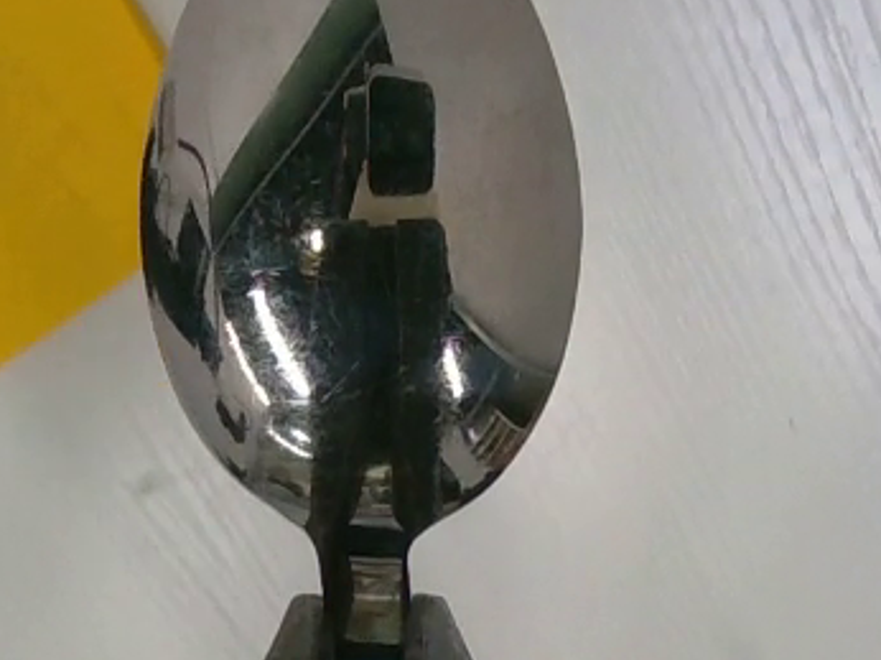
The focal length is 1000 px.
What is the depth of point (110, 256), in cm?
28.1
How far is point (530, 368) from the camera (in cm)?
12.6
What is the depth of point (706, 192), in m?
0.251
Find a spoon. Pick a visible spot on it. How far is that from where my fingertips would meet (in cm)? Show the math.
Where the fingertips would meet: at (377, 608), depth ≈ 14.9 cm
Spoon: at (365, 215), depth ≈ 11.6 cm
Ahead = object depth − fingertip depth = 11.6 − 14.9 = -3.3 cm
Right of the fingertips ≈ -0.1 cm
Down from the fingertips ≈ -5.0 cm
Straight-line distance = √(ahead² + right² + down²) = √((-3.3)² + (-0.1)² + (-5.0)²) = 6.0 cm
